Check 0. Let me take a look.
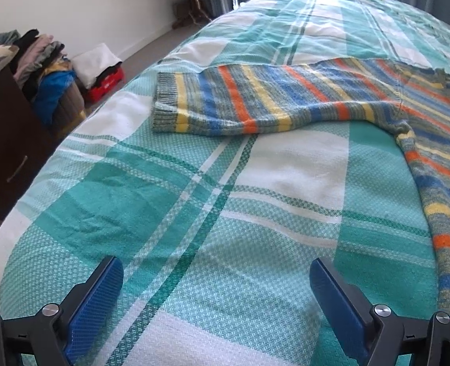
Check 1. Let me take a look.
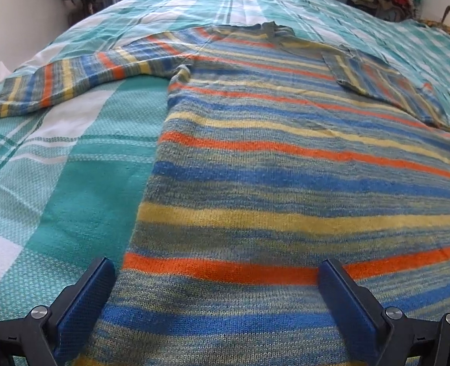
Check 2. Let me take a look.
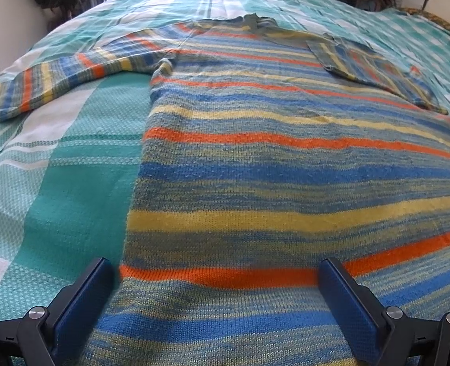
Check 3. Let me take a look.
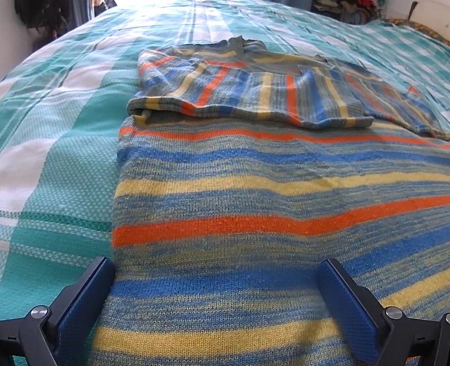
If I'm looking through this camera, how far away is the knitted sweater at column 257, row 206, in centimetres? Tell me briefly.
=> Close to 11.8 cm.
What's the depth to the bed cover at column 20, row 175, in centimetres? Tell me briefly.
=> 12.8 cm, roughly.
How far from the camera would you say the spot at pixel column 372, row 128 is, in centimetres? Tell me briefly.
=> The depth is 19.8 cm.
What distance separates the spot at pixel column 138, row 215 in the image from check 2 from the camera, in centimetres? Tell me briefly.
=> That's 10.3 cm.
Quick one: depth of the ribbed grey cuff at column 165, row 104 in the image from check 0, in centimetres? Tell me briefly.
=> Looks like 21.3 cm.
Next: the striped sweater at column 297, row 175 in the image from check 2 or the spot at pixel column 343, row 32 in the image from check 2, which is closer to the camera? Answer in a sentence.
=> The striped sweater at column 297, row 175 in the image from check 2 is nearer.
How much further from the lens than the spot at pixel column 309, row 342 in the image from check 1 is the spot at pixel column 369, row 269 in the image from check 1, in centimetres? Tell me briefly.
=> Around 2.5 cm deeper.
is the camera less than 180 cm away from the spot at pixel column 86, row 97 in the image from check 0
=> Yes.
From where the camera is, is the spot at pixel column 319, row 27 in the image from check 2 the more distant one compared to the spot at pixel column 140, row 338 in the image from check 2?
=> Yes.
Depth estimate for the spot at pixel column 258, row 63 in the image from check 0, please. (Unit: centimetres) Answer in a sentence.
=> The camera is 27.6 cm from the spot at pixel column 258, row 63 in the image from check 0.
